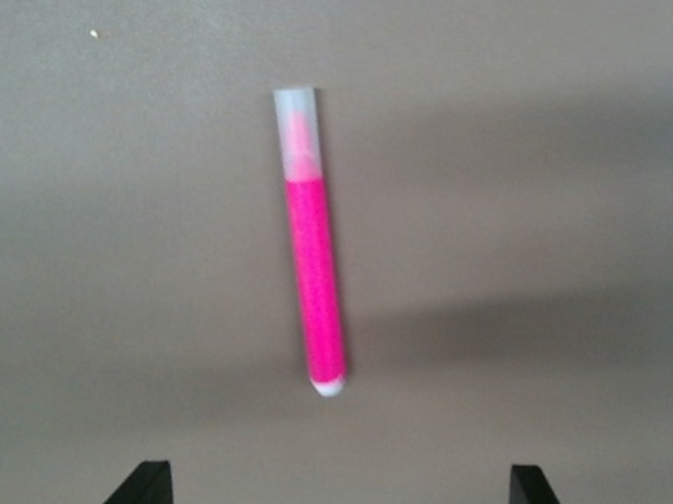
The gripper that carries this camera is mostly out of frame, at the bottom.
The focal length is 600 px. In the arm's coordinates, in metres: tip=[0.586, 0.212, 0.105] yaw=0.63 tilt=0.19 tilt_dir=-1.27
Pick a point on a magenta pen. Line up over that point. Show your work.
Magenta pen: pixel (293, 101)
Going straight down, the gripper lands at: (375, 327)
Gap right in the picture ~ -0.030 m
Gap up in the picture ~ 0.098 m
Picture right, in the arm's axes = (cos(yaw), sin(yaw)) = (cos(0.63), sin(0.63)) = (0.808, 0.589)
Picture up, in the arm's axes = (-sin(yaw), cos(yaw)) = (-0.589, 0.808)
Move = gap right * picture right + gap up * picture up = -0.030 * (0.808, 0.589) + 0.098 * (-0.589, 0.808) = (-0.082, 0.062) m
Target = tip + move = (0.586, 0.212) + (-0.082, 0.062) = (0.504, 0.274) m
Length of the move = sqrt((-0.082)**2 + 0.062**2) = 0.103 m
Lined up before moving (within 0.02 m)? 0.103 >= 0.02, so no
